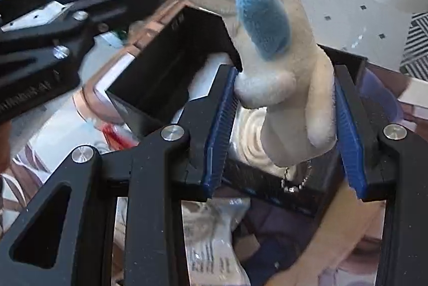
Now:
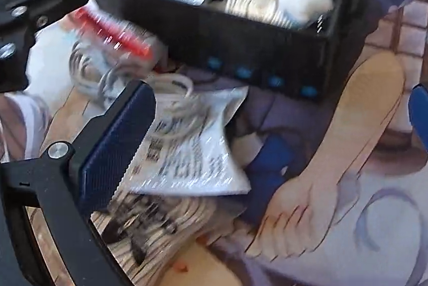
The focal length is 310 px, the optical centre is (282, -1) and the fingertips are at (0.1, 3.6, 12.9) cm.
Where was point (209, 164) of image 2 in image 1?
[218, 263]
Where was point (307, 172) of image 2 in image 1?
[294, 267]
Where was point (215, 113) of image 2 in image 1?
[223, 220]
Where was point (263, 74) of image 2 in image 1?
[265, 194]
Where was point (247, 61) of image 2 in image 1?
[252, 185]
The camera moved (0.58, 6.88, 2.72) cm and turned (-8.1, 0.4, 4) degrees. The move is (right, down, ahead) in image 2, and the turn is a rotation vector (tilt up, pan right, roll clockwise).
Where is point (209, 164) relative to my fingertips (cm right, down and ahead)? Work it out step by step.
In image 1: (218, 263)
Lens distortion: too large to triangulate
Depth by eye ≈ 13.7 cm
Right of the camera ≈ -3.7 cm
Down from the camera ≈ 8.3 cm
From the fingertips = (right, down, depth) - fingertips = (-3.7, 8.3, 13.7) - (0.1, 3.6, 12.9) = (-3.8, 4.7, 0.8) cm
Would closing now pinch that exact spot? no
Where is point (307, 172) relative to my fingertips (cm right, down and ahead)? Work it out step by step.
In image 1: (294, 267)
Lens distortion: too large to triangulate
Depth by eye ≈ 16.2 cm
Right of the camera ≈ 1.5 cm
Down from the camera ≈ 10.2 cm
From the fingertips = (right, down, depth) - fingertips = (1.5, 10.2, 16.2) - (0.1, 3.6, 12.9) = (1.4, 6.6, 3.3) cm
Would closing now pinch that exact spot? no
